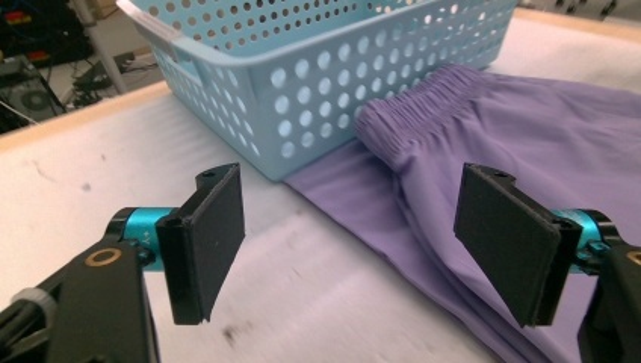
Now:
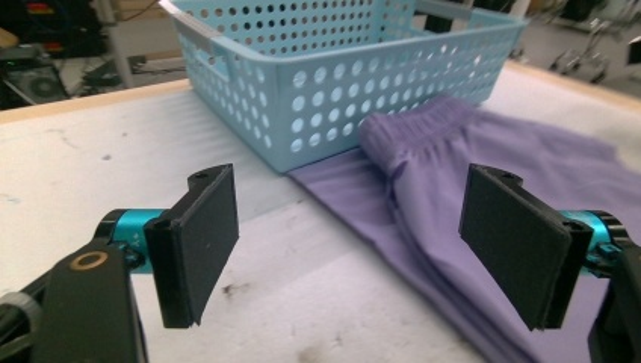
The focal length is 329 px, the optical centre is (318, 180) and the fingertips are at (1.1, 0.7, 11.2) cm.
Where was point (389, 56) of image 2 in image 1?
[380, 32]
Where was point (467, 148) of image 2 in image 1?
[481, 126]
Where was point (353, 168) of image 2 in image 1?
[354, 165]
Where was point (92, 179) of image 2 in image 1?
[73, 216]
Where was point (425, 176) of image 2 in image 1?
[436, 166]
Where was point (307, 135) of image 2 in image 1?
[298, 136]
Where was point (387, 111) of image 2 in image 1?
[386, 93]
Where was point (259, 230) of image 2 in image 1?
[258, 253]
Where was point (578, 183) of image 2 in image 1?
[614, 151]
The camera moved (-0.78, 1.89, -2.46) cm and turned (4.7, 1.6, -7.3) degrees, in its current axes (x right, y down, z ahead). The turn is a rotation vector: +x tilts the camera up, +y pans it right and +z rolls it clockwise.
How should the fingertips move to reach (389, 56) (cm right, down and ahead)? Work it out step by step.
In image 1: (380, 32)
Lens distortion: small
Without the rotation = (380, 32) rotated by (-4.7, -1.6, 7.3) degrees = (385, 72)
Shift in y = 72 − 56 = 16 px
Pixels from centre = 72 − 180 = -108 px
Depth = (focal length × move down − pixels from centre × move ahead) / shift = (329 × 1.89 − (-108) × (-2.46)) / 16 = (621.81 − 265.68) / 16 = 356.13 / 16 = 22.3 cm
Right of the camera = (x − centre x) × depth / focal length = (389 − 318) × 22.3 / 329 = 4.8 cm
Down from the camera = (y − centre y) × depth / focal length = (56 − 180) × 22.3 / 329 = -8.4 cm
Offset = (right, down, depth) − fingertips = (4.8, -8.4, 22.3) − (1.1, 0.7, 11.2) = (3.7, -9.1, 11.1) cm
Between the fingers? no
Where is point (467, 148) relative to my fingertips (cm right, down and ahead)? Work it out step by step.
In image 1: (481, 126)
Lens distortion: small
Without the rotation = (481, 126) rotated by (-4.7, -1.6, 7.3) degrees = (472, 174)
Shift in y = 174 − 148 = 26 px
Pixels from centre = 174 − 180 = -6 px
Depth = (focal length × move down − pixels from centre × move ahead) / shift = (329 × 1.89 − (-6) × (-2.46)) / 26 = (621.81 − 14.76) / 26 = 607.05 / 26 = 23.3 cm
Right of the camera = (x − centre x) × depth / focal length = (467 − 318) × 23.3 / 329 = 10.6 cm
Down from the camera = (y − centre y) × depth / focal length = (148 − 180) × 23.3 / 329 = -2.3 cm
Offset = (right, down, depth) − fingertips = (10.6, -2.3, 23.3) − (1.1, 0.7, 11.2) = (9.5, -3.0, 12.1) cm
Between the fingers? no
